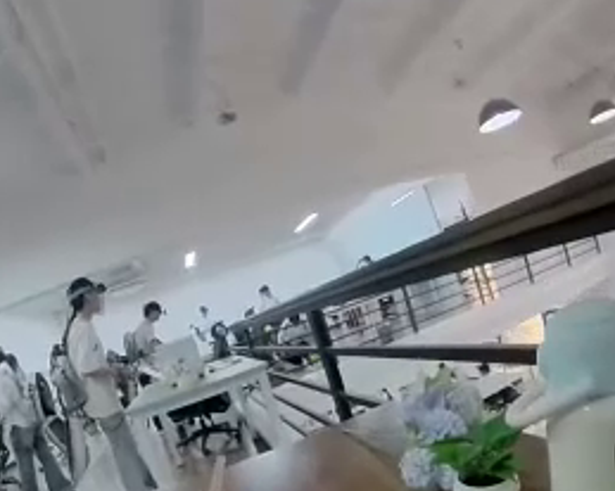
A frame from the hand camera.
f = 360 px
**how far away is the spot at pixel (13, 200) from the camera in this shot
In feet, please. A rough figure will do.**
The spot at pixel (13, 200) sits about 11 ft away.

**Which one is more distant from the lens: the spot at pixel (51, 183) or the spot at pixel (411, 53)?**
The spot at pixel (411, 53), I'd say.

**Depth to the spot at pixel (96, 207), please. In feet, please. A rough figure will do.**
12 ft from the camera.

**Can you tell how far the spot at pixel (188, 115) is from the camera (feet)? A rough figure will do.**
I'd say 13 ft.

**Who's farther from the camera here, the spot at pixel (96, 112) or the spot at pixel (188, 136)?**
Farther: the spot at pixel (188, 136)

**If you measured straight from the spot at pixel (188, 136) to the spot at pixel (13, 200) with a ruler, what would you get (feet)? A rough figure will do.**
7 ft

